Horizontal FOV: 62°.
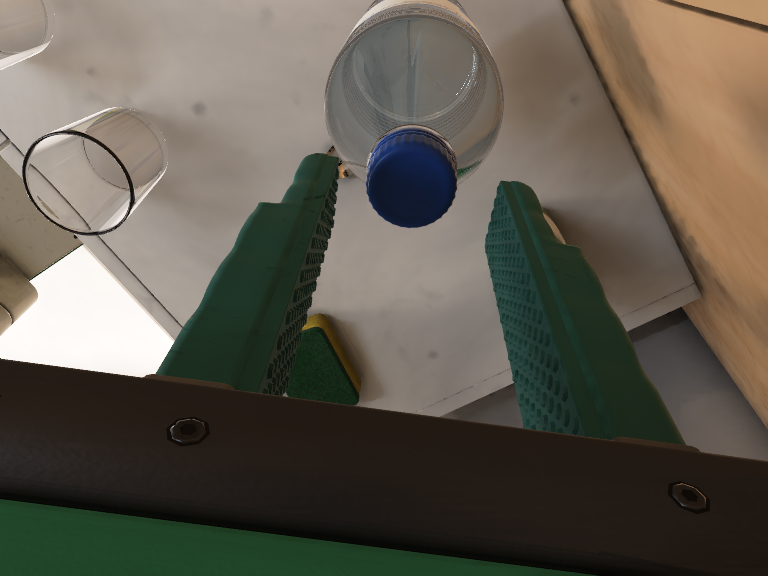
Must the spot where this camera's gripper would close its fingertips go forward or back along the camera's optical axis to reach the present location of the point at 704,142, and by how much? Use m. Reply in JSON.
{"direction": "forward", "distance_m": 0.096}

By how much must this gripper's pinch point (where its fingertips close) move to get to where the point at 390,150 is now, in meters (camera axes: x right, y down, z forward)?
(-0.008, -0.017, 0.001)

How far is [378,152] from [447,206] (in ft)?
0.097

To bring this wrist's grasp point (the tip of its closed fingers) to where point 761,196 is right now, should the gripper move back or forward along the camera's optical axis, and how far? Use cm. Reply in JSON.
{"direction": "forward", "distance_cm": 5.4}

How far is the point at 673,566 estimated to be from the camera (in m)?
0.065

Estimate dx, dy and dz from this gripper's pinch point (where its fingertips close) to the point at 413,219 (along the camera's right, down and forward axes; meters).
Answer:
(0.000, 0.004, 0.013)

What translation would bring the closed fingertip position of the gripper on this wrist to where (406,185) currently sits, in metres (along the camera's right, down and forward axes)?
(-0.002, -0.007, 0.007)

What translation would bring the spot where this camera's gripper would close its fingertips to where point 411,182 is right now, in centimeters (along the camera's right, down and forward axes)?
(-0.1, -0.8, 0.6)

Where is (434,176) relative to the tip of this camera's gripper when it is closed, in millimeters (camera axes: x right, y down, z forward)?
(7, -9, 5)

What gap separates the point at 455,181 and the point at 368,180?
0.029 metres

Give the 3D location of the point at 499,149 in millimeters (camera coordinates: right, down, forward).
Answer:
(96, -115, 526)

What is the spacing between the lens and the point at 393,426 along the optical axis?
78mm

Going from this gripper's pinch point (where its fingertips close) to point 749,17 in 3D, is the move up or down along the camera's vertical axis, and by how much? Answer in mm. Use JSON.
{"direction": "up", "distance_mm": 50}

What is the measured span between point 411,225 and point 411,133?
0.031 m

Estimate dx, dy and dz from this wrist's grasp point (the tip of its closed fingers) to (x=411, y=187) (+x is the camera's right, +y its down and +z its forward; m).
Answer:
(-0.001, -0.006, 0.007)

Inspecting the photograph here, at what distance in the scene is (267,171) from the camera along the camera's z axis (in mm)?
545

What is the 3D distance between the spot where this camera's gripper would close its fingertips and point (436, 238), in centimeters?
36.4

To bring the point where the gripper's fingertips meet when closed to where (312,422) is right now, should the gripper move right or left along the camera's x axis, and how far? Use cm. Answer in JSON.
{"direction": "left", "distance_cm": 1.8}

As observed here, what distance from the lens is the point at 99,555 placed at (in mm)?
57

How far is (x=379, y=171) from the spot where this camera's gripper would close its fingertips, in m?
0.016
